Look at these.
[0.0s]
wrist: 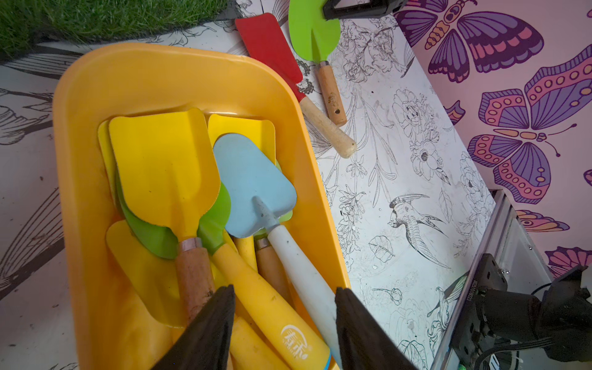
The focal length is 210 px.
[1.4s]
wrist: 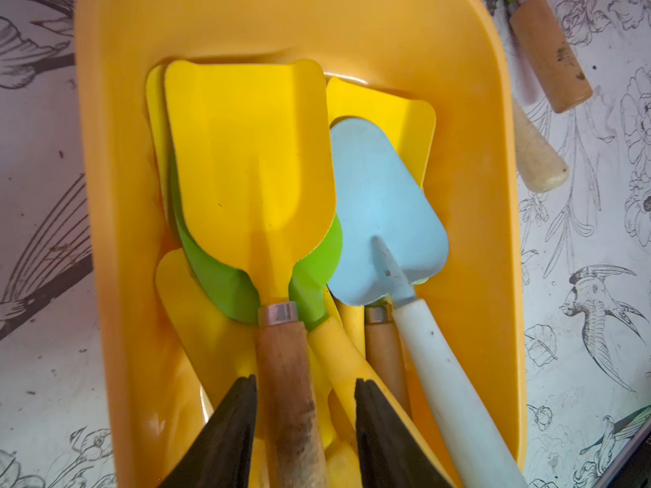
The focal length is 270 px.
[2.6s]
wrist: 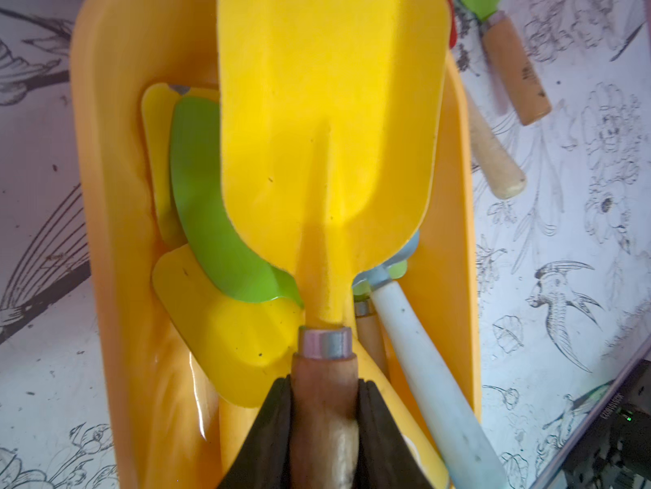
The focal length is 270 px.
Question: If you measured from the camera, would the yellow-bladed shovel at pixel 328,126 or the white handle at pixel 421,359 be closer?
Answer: the yellow-bladed shovel

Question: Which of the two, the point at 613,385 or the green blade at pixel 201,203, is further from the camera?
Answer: the point at 613,385

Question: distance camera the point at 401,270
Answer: 17.8 centimetres

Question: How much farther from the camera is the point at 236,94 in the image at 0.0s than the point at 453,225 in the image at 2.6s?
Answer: 4.8 centimetres

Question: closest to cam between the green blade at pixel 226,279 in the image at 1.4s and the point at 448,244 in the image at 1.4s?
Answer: the green blade at pixel 226,279 in the image at 1.4s

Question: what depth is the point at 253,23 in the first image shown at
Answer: 25.0 centimetres

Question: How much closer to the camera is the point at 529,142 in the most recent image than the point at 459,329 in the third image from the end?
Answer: 4.4 centimetres

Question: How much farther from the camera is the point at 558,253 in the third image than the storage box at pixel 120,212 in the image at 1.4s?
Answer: 20.7 centimetres

